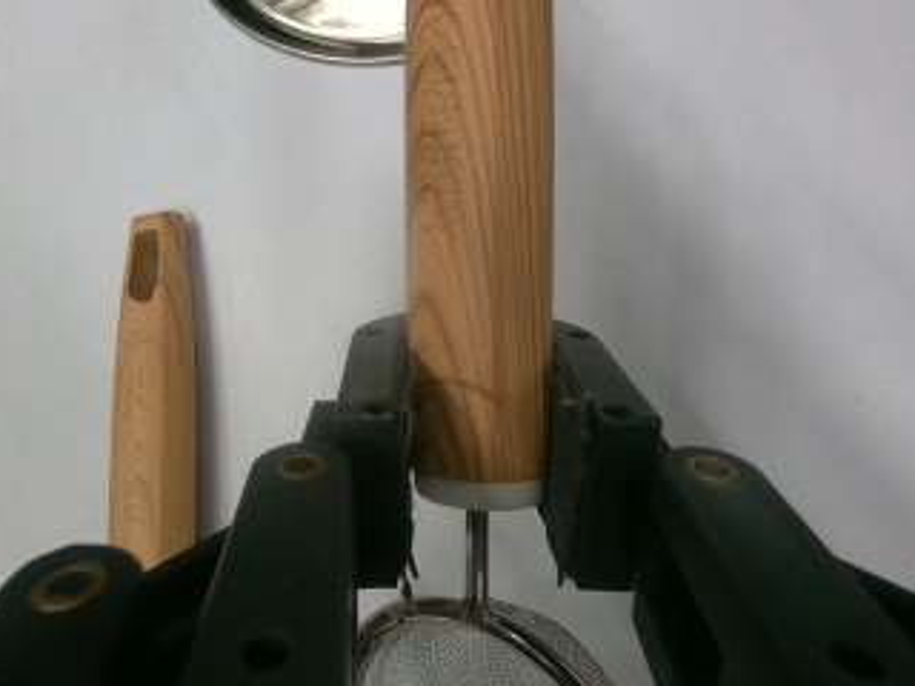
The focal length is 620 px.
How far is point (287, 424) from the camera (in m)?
0.17
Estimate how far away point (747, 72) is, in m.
0.18
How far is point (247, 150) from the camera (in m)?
0.19
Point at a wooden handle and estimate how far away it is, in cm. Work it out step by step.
Position in the image: (478, 41)
Opposite edges: (410, 254), (550, 254)
Size in the image = 550 - 410 = 140 px
Physical size ≈ 2.0 cm
Depth = focal length · physical size / size in the image = 620 · 2.0 / 140 = 8.9 cm
